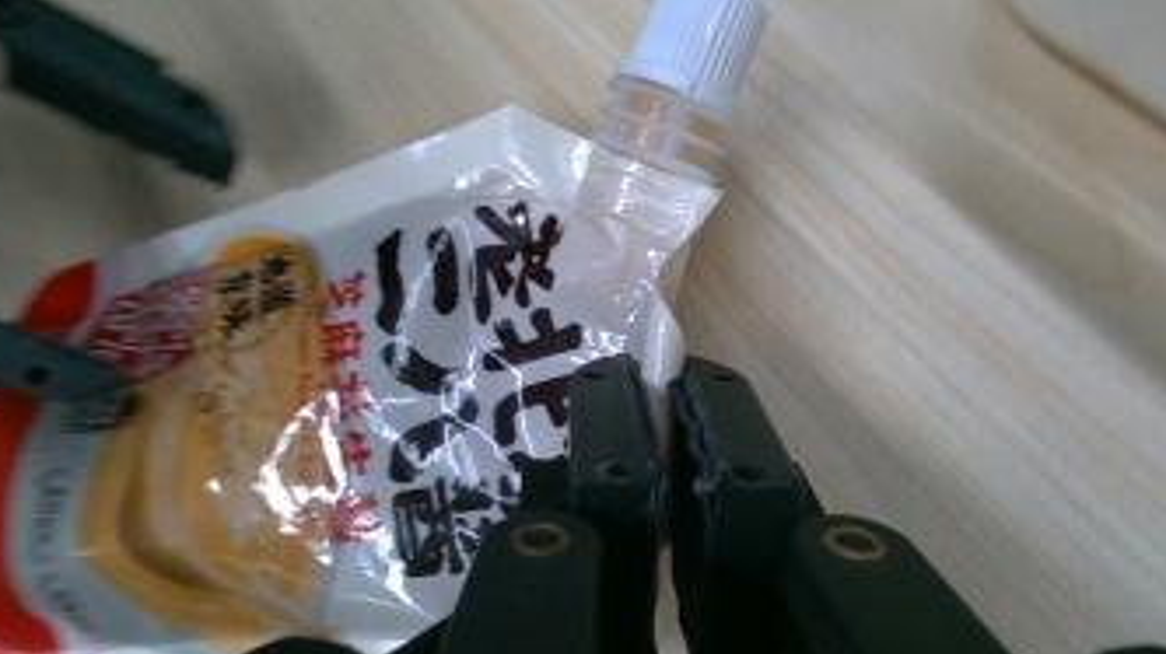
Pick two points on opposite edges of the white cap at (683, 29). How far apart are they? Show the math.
Real span ≈ 1.7 cm
Opposite edges: (648, 14), (747, 59)
Span in the image = √((747 − 648)² + (59 − 14)²) = 109 px
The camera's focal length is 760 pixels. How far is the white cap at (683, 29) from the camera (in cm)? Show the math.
Depth = focal length × real span / span in the image = 760 × 1.7 / 109 = 11.9 cm
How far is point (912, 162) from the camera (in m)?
0.13
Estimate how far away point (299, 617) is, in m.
0.12
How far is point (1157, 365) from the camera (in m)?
0.11
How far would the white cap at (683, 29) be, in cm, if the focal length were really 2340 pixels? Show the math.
Depth = focal length × real span / span in the image = 2340 × 1.7 / 109 = 36.5 cm
